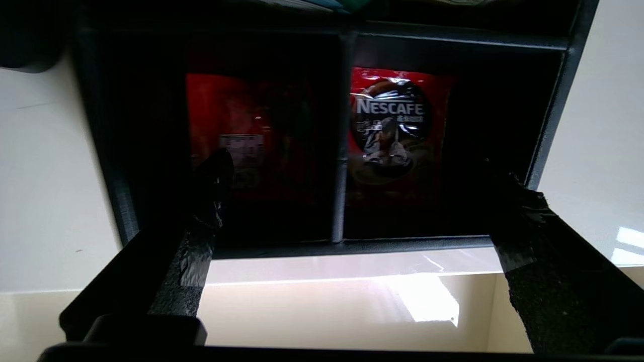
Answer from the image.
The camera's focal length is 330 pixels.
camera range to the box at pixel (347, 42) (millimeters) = 100
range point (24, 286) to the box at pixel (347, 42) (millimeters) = 195
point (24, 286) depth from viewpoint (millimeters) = 162
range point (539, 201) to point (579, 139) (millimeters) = 123
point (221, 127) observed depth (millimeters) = 159
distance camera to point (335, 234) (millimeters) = 124
